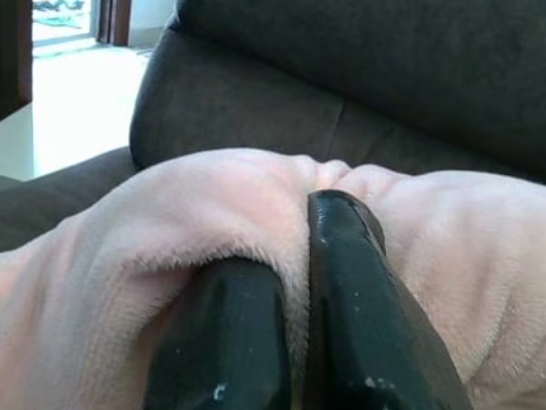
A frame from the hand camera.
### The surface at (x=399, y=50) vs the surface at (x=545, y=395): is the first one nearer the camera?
no

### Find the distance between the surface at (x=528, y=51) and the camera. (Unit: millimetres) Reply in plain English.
Seen from the camera, the surface at (x=528, y=51) lies at a depth of 466 mm.

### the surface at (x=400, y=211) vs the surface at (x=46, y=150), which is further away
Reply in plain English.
Of the surface at (x=400, y=211) and the surface at (x=46, y=150), the more remote from the camera is the surface at (x=46, y=150).

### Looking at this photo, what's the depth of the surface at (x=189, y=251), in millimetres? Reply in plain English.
From the viewpoint of this photo, the surface at (x=189, y=251) is 69 mm away.

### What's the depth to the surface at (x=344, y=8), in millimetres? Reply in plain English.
In camera coordinates, the surface at (x=344, y=8) has a depth of 517 mm.

